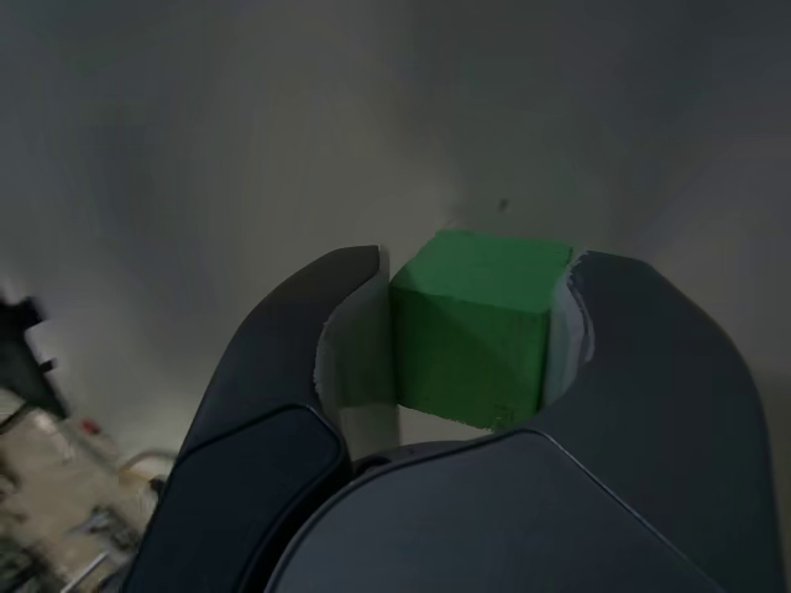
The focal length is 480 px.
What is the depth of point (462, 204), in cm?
15.9
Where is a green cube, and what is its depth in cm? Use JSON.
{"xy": [476, 326], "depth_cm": 10.4}
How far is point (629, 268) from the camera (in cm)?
8.7
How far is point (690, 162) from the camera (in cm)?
12.4
